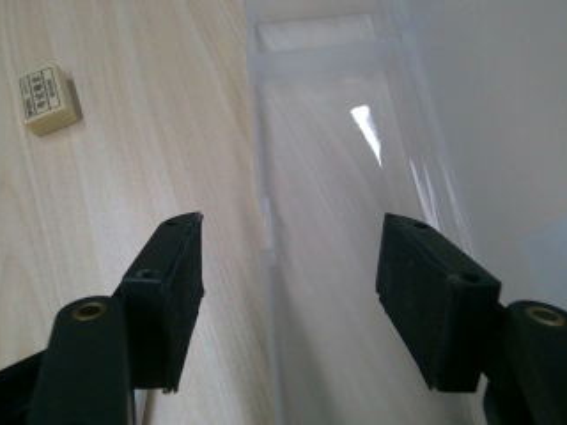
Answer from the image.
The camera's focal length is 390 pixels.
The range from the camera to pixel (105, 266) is 162 millimetres.
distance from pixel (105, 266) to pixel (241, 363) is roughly 72 millimetres
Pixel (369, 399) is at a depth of 143 millimetres.
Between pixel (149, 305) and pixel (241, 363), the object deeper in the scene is pixel (241, 363).
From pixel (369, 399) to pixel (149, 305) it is 106 millimetres.
